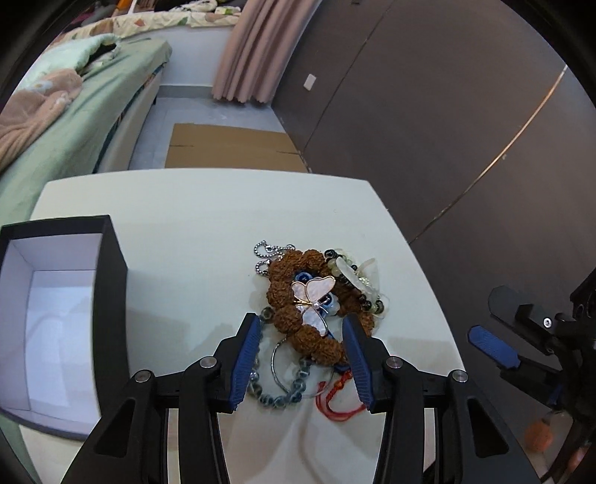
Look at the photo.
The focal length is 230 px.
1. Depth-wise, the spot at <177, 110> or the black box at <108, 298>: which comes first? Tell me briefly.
The closer one is the black box at <108, 298>.
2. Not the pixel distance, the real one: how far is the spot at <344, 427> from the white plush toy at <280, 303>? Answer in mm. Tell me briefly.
I don't see the white plush toy anywhere in the frame.
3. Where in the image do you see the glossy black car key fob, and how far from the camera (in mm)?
No glossy black car key fob in view, so I can't say.
